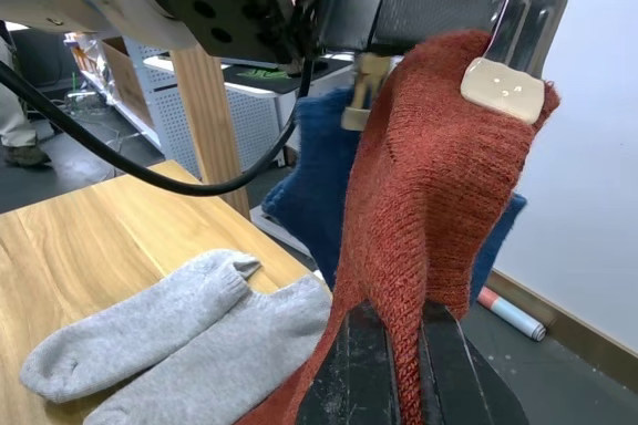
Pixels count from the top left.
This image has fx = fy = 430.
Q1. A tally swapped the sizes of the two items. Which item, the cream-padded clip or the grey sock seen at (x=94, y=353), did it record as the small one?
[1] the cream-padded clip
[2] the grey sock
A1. [2]

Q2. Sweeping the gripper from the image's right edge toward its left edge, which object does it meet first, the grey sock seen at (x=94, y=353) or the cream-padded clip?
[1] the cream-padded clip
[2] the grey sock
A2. [1]

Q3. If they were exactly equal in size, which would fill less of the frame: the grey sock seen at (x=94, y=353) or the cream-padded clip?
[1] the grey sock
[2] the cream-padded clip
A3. [1]

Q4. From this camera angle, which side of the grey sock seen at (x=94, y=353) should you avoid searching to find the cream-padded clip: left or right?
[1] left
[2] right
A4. [1]

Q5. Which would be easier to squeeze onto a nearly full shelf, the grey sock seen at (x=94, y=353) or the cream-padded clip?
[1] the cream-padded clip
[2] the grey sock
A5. [1]

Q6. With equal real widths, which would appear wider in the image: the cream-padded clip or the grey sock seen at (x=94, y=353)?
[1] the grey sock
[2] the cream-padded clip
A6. [2]

